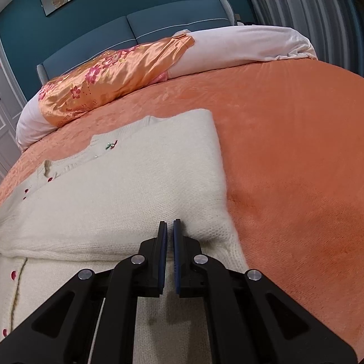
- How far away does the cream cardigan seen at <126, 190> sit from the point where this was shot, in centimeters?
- 13.9 cm
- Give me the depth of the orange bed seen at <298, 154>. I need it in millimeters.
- 137 mm
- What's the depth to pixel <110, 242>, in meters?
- 0.109 m
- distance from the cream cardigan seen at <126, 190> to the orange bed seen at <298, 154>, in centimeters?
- 16.1 cm
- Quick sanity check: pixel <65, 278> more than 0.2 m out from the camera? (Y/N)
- N
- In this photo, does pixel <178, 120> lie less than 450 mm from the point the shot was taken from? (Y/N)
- Y
